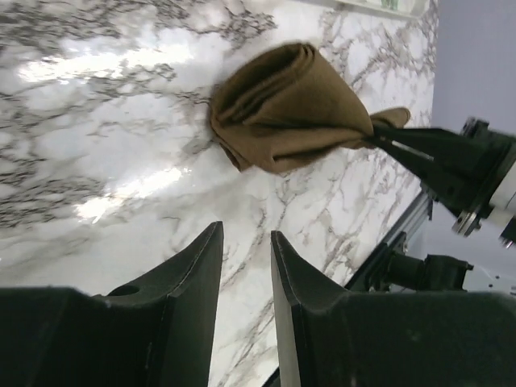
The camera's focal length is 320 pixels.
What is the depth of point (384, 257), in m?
0.61
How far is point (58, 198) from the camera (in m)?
0.17
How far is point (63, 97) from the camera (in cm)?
16.8
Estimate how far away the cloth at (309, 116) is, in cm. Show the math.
Actual size ≈ 8.8 cm
Edges: (289, 44), (320, 156)
Size in pixels = √((320 − 289)² + (156 − 44)²) = 116 px
Depth = focal length × actual size / size in pixels = 320 × 8.8 / 116 = 24.3 cm
